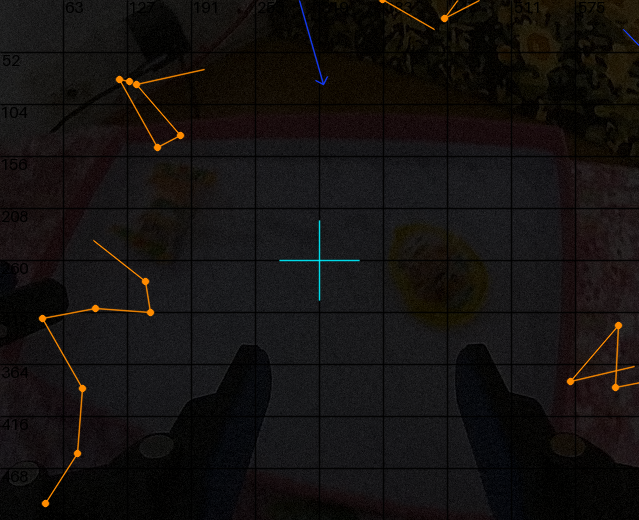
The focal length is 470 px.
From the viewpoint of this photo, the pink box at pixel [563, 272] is 17.1 cm away.
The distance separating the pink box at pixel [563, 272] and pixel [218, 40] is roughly 36.8 cm.
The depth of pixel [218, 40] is 40.0 cm.
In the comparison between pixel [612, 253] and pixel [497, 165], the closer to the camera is pixel [612, 253].
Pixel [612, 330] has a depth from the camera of 17.7 cm.
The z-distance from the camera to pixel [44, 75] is 35.2 cm.
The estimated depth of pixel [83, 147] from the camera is 31.9 cm.
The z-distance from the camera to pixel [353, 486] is 17.5 cm.
